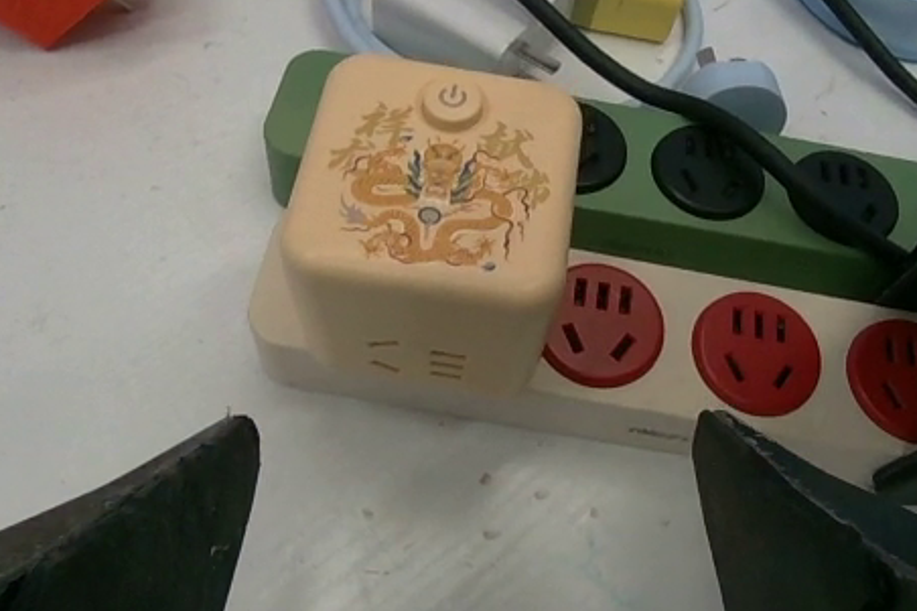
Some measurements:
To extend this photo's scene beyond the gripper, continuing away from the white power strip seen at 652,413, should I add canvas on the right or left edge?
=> Left.
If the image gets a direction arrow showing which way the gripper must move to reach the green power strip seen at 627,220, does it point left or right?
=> Right.
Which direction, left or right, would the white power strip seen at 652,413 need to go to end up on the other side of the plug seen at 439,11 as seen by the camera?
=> Left.
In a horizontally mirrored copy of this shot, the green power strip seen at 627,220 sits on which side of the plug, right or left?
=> Left.
